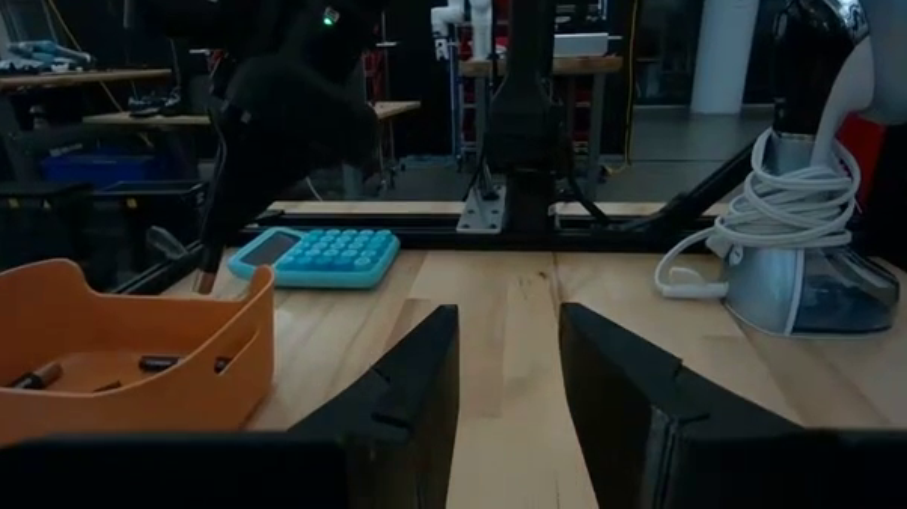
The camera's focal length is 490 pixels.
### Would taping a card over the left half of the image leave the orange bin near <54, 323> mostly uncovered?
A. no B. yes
A

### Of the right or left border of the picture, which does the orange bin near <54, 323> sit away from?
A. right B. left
A

